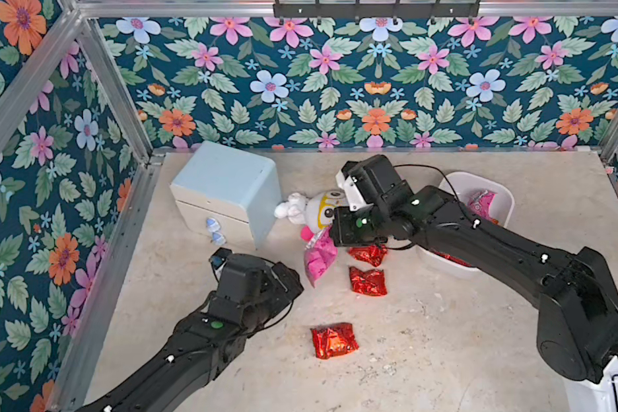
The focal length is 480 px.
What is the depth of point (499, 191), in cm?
106.8
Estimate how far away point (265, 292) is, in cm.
79.5
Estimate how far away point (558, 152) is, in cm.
123.5
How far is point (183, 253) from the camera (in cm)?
104.7
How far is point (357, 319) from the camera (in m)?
0.946
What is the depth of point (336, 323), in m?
0.937
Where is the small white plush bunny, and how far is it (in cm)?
(292, 208), 105.7 cm
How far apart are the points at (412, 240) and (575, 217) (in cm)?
61.1
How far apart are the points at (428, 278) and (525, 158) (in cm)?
45.2
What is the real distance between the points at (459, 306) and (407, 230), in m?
0.374
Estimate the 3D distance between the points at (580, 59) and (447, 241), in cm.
68.1
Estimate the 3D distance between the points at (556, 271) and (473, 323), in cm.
43.2
